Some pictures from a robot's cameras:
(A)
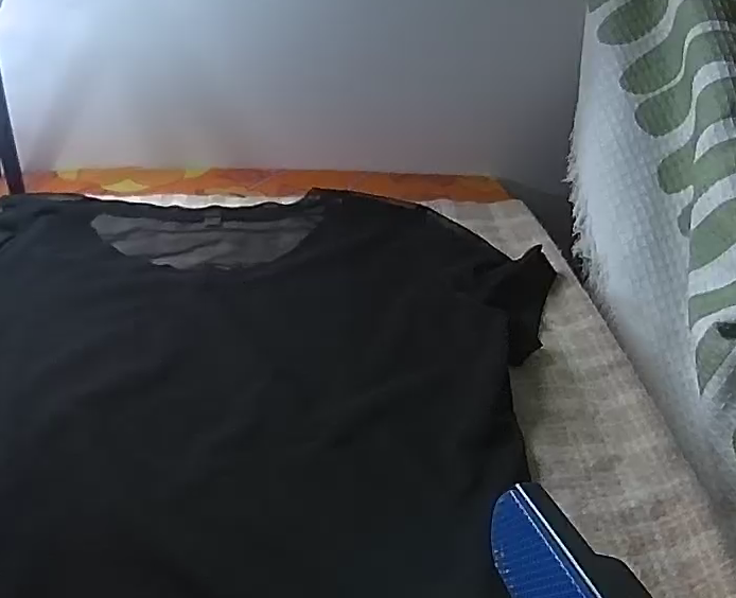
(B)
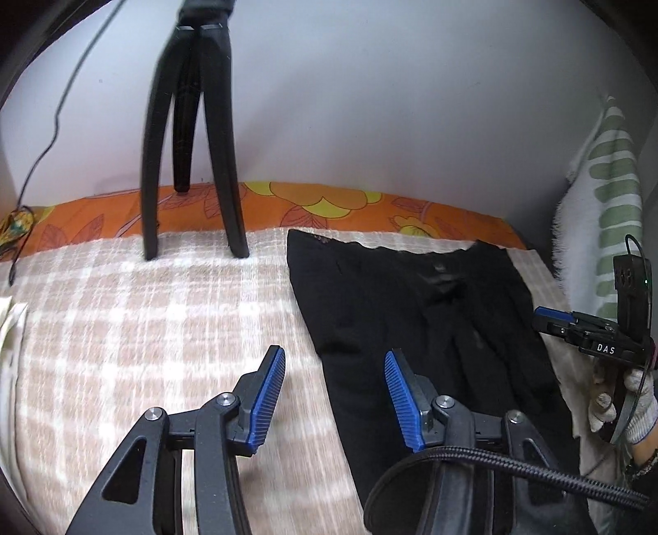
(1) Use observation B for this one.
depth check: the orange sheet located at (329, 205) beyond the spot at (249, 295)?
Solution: Yes
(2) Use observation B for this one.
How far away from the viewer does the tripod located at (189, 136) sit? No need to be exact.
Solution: 14 cm
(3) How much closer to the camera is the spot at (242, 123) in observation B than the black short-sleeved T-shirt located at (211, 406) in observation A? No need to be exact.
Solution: 15 cm
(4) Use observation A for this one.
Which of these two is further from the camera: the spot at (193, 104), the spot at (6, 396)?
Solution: The spot at (193, 104)
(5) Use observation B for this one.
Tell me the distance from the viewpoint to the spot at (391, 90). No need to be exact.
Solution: 18 cm
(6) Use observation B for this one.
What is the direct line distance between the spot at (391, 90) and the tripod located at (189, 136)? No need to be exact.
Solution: 18 cm
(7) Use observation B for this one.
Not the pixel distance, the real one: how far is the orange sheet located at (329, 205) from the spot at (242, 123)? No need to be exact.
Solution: 12 cm
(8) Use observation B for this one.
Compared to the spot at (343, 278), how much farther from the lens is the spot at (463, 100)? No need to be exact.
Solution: 3 cm
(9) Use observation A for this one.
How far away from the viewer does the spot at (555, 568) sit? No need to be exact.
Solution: 9 cm
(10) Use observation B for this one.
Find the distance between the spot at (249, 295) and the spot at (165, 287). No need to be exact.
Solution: 6 cm
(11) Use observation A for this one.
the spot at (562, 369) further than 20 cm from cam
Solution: Yes
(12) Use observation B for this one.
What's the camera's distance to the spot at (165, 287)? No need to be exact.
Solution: 14 cm
